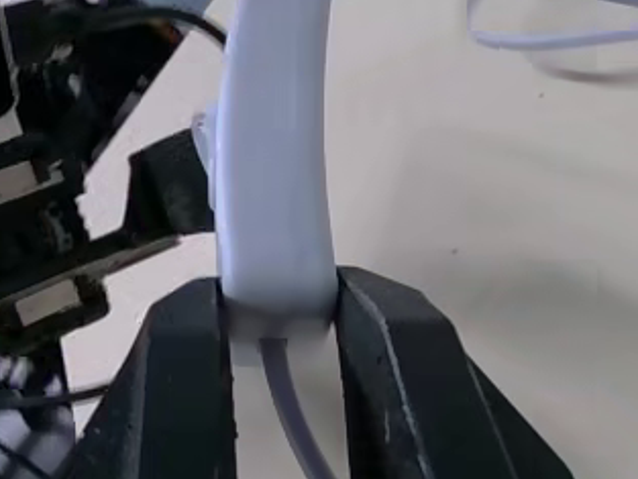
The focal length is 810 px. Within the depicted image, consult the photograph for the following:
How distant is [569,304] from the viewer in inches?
10.18

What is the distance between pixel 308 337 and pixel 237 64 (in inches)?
1.46

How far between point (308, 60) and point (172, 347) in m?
0.047

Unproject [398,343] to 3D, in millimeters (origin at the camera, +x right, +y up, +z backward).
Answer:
(7, -10, -77)

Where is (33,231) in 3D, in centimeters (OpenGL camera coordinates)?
(-8.3, 0.2, -22.6)

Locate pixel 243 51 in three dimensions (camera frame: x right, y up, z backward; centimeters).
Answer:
(-1.0, 2.5, -10.5)

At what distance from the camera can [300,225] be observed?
3.77 inches

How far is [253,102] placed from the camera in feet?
0.336

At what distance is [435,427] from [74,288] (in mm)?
187

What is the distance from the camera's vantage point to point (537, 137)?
306 millimetres

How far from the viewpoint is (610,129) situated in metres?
0.284

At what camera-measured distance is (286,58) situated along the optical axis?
10.5cm

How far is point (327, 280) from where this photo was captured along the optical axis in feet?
0.306

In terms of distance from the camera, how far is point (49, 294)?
0.231 meters

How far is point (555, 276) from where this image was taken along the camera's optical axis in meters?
0.268

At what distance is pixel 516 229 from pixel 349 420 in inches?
8.49
